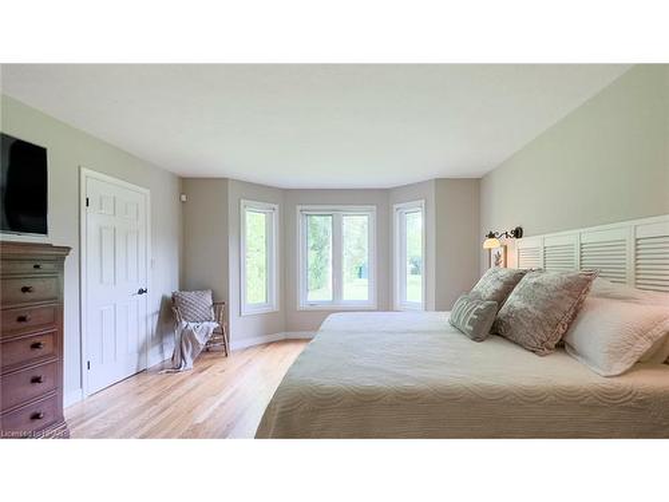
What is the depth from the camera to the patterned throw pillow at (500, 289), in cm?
222.9
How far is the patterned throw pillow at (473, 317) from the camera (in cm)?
197.3
